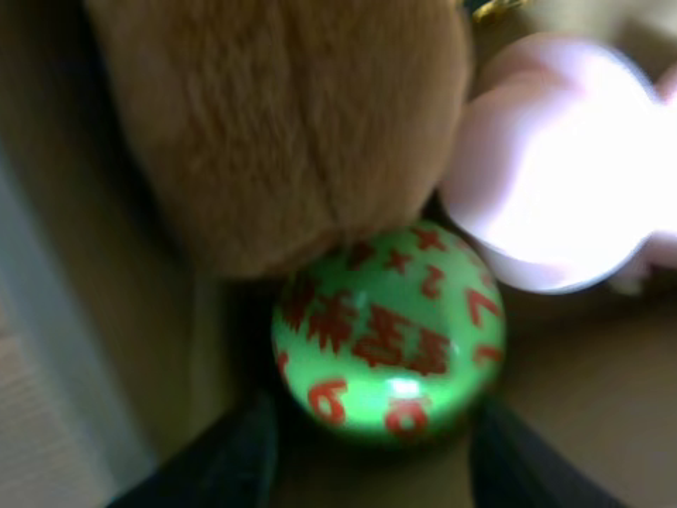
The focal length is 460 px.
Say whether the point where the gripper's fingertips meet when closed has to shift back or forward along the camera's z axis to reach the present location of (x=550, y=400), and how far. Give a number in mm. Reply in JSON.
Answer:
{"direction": "forward", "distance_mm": 30}

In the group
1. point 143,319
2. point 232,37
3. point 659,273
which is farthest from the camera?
point 659,273

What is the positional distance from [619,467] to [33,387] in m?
0.205

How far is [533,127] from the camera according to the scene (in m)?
0.101

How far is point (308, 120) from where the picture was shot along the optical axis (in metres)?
0.079

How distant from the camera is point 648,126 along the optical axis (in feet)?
0.324

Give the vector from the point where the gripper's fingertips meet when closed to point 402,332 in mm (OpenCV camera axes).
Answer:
(10, -16, 7)

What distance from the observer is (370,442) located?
0.362ft

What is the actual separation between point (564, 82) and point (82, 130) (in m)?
0.101

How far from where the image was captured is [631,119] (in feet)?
0.322

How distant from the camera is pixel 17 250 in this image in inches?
2.80

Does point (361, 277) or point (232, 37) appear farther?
point (361, 277)

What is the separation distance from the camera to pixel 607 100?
0.099 metres

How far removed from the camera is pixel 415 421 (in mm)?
103

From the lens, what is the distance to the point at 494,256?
0.383 ft

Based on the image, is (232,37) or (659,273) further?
(659,273)

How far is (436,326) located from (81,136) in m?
0.081

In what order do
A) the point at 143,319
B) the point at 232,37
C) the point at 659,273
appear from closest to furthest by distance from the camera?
the point at 232,37 < the point at 143,319 < the point at 659,273

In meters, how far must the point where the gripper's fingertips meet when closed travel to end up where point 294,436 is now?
0.043

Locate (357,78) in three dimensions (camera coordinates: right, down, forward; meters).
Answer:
(0.003, -0.030, 0.079)

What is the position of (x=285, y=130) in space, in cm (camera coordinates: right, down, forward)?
(-0.9, -2.1, 7.9)

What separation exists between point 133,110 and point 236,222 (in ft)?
0.084

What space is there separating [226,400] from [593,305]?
5.18 inches

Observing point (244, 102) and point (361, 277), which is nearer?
point (244, 102)

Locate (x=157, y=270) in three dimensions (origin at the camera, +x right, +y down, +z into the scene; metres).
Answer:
(-0.039, 0.004, 0.102)

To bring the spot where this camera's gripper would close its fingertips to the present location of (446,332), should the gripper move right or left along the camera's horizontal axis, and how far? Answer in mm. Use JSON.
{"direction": "right", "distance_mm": 20}

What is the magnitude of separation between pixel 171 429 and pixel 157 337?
0.018 metres
